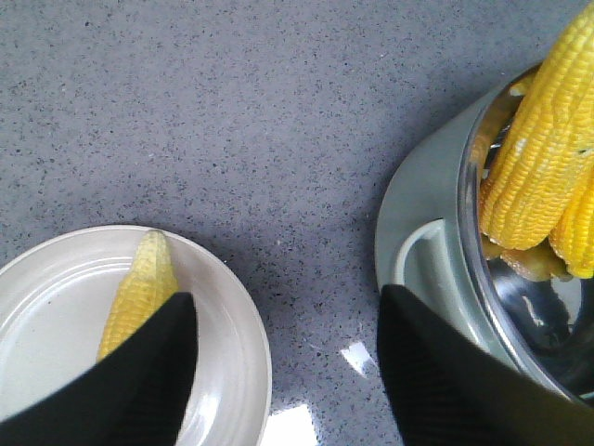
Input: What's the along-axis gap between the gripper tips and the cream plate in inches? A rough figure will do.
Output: 7 in forward.
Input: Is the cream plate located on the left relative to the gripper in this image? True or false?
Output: true
